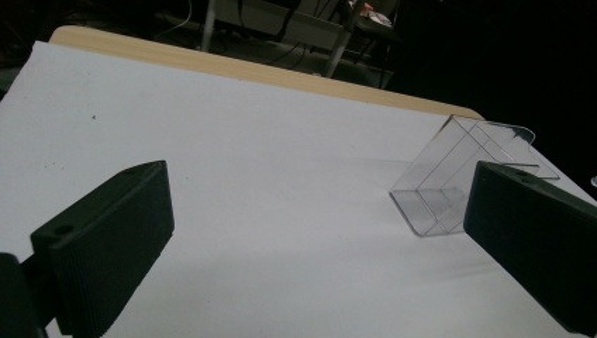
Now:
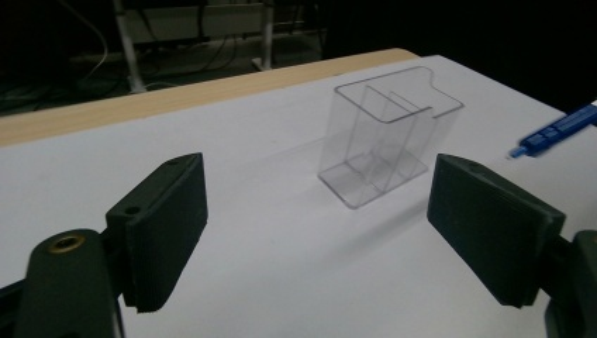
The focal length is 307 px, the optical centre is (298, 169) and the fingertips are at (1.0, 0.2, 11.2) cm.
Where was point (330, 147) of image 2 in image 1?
[410, 172]
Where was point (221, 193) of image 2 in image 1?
[297, 173]
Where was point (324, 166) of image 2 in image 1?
[397, 187]
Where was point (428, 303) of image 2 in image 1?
out of view
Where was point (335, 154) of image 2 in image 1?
[411, 180]
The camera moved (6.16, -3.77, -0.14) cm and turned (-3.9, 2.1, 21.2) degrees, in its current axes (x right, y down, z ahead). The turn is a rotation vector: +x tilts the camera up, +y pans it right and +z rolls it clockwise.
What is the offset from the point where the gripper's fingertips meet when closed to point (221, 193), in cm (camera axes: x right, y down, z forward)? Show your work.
Same point in image 1: (297, 173)
Lens distortion: small
With the camera's turn undone = (297, 173) rotated by (3.9, -2.1, -21.2) degrees = (284, 155)
Disparity in x = 284 − 221 = 63 px
Pixels from centre = 284 − 298 = -14 px
Depth = (focal length × move right − pixels from centre × move ahead) / disparity = (307 × 6.16 − (-14) × (-0.14)) / 63 = (1891.12 − 1.96) / 63 = 1889.16 / 63 = 30.0 cm
Right of the camera = (x − centre x) × depth / focal length = (221 − 298) × 30.0 / 307 = -7.5 cm
Down from the camera = (y − centre y) × depth / focal length = (193 − 169) × 30.0 / 307 = 2.3 cm
Offset = (right, down, depth) − fingertips = (-7.5, 2.3, 30.0) − (1.0, 0.2, 11.2) = (-8.5, 2.1, 18.8) cm
Between the fingers? no
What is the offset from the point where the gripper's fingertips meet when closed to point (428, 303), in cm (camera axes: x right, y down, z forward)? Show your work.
Same point in image 1: out of view, so can't triangulate
Depth ≈ 23.6 cm
Right of the camera = (x − centre x) × depth / focal length = (428 − 298) × 23.6 / 307 = 10.0 cm
Down from the camera = (y − centre y) × depth / focal length = (303 − 169) × 23.6 / 307 = 10.3 cm
Offset = (right, down, depth) − fingertips = (10.0, 10.3, 23.6) − (1.0, 0.2, 11.2) = (9.0, 10.1, 12.4) cm
Between the fingers? no
